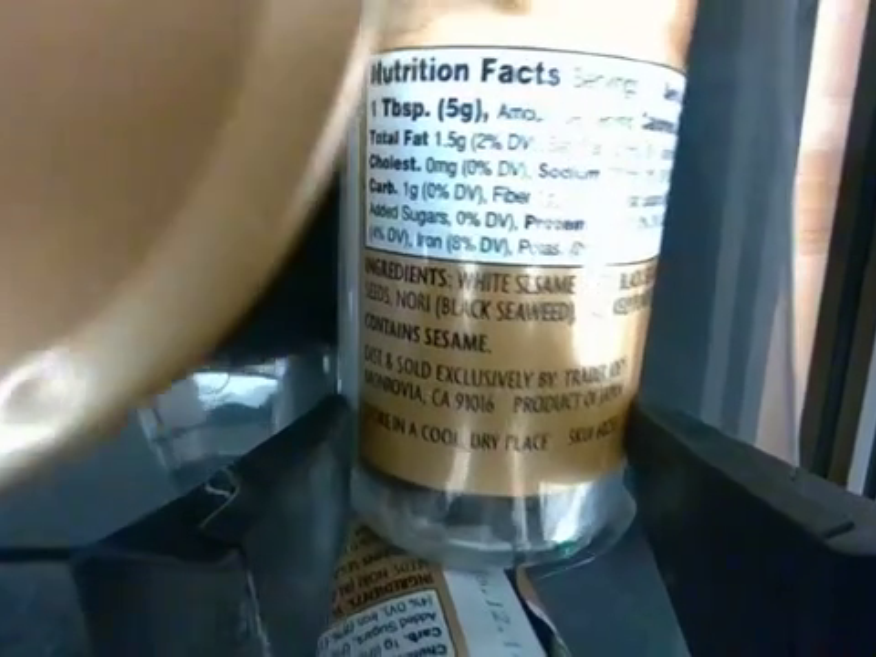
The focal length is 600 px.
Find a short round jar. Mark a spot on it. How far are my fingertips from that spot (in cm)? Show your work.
Where the fingertips would meet: pixel (503, 426), depth: about 10.9 cm
Short round jar: pixel (493, 274), depth: about 8.5 cm
Forward = object depth - fingertip depth = 8.5 - 10.9 = -2.4 cm
Right of the fingertips: about -0.4 cm
Down from the fingertips: about -2.6 cm
Distance = sqrt(forward^2 + right^2 + down^2) = sqrt((-2.4)^2 + (-0.4)^2 + (-2.6)^2) = 3.6 cm
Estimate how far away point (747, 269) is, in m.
0.16
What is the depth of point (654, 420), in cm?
9.3
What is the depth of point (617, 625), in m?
0.18
